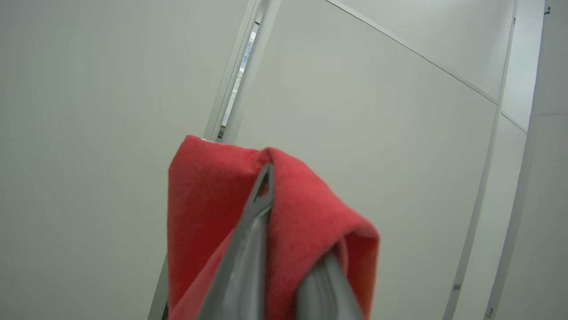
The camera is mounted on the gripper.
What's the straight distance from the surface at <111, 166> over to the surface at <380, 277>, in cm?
About 88.6cm apart.
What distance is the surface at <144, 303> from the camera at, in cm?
50.7cm from the camera.
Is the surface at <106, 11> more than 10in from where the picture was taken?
yes
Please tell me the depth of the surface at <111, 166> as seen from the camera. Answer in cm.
Close to 45.9cm.
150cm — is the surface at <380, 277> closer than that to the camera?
yes
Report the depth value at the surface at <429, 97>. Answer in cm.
It's 78.0cm away.
